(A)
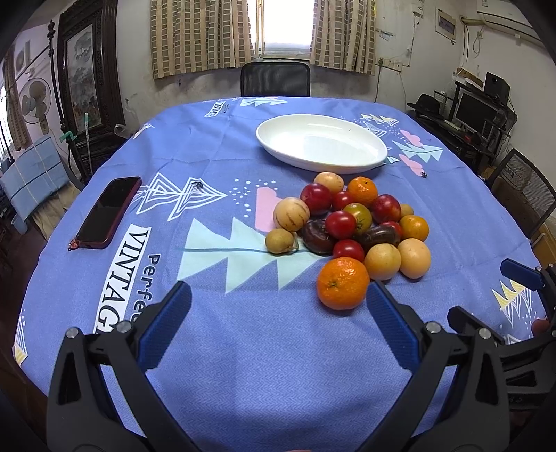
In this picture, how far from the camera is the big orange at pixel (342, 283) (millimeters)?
Looks like 158 millimeters.
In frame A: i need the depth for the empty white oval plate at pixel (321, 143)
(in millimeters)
It's about 418 millimeters away.
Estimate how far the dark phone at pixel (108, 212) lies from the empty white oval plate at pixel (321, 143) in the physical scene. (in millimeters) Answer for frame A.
Best guess: 418 millimeters.
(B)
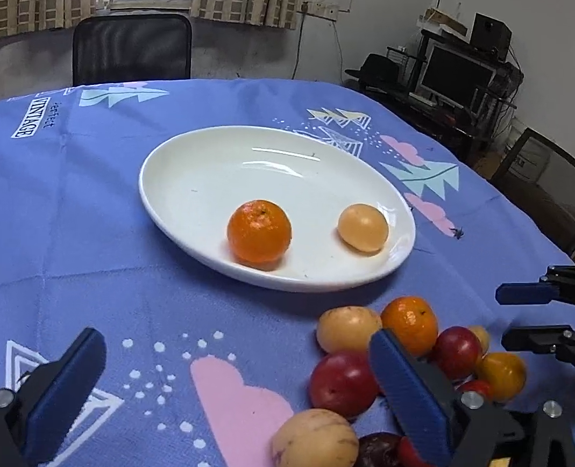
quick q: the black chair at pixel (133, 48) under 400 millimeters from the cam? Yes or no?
no
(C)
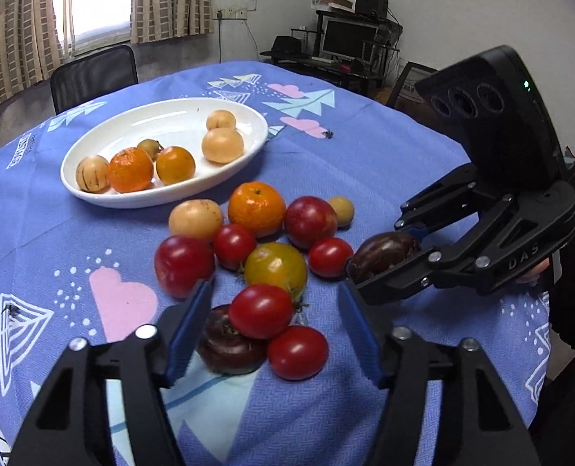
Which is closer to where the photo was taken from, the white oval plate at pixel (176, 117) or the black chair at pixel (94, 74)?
Looks like the white oval plate.
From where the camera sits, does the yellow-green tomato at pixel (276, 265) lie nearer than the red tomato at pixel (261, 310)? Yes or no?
no
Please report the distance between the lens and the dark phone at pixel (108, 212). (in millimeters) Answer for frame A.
I'd estimate 254 millimeters.
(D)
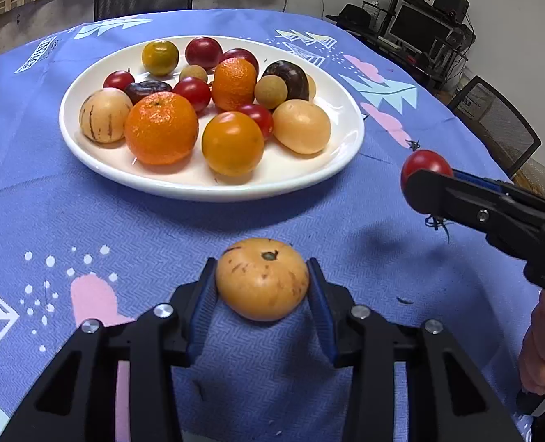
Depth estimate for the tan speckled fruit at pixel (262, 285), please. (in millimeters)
Its depth is about 97 millimeters.
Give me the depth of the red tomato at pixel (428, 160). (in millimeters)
Roughly 102 millimeters from the viewpoint.
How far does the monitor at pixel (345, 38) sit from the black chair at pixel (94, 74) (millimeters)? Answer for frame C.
Best guess: 1569 millimeters.
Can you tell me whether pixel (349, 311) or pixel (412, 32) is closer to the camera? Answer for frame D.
Pixel (349, 311) is nearer the lens.
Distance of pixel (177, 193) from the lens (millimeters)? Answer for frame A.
The camera is 292 millimeters from pixel (177, 193).
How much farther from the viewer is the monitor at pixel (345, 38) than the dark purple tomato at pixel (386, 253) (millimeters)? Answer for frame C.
1193 millimeters, approximately.
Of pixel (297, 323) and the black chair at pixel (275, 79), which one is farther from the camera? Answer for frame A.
The black chair at pixel (275, 79) is more distant.
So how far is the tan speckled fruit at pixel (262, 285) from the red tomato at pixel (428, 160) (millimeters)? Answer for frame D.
About 95 millimeters.
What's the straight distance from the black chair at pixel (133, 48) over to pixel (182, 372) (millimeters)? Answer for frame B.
Somewhere around 1134 millimeters.
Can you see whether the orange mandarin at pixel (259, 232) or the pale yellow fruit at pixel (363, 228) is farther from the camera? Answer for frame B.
the pale yellow fruit
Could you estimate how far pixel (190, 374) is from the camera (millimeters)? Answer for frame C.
Its depth is about 117 millimeters.
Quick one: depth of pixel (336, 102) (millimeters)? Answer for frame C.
Maybe 427 millimeters.
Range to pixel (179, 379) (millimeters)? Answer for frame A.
It's about 121 millimeters away.
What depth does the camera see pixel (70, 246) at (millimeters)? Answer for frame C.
Somewhere near 162 millimeters.
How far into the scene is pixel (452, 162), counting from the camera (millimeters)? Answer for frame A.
Roughly 387 millimeters.
